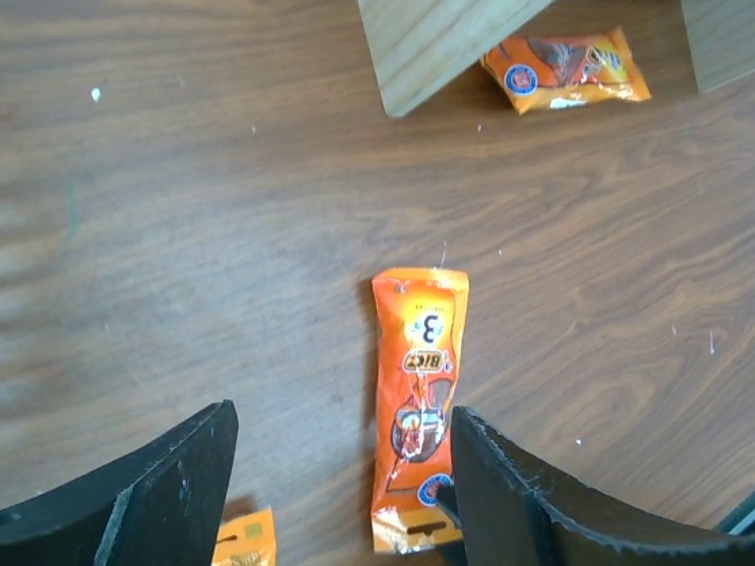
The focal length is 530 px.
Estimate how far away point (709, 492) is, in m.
0.525
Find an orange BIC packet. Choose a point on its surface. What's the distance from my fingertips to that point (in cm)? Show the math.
Where the fingertips would meet: pixel (341, 415), depth ≈ 14.8 cm
Orange BIC packet: pixel (420, 302), depth ≈ 34.6 cm
Ahead = object depth - fingertip depth = 34.6 - 14.8 = 19.8 cm
Right of the fingertips ≈ 4.1 cm
Down from the fingertips ≈ -4.1 cm
Total distance = √(ahead² + right² + down²) = √(19.8² + 4.1² + (-4.1)²) = 20.6 cm
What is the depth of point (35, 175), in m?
0.273
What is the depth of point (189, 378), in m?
0.304
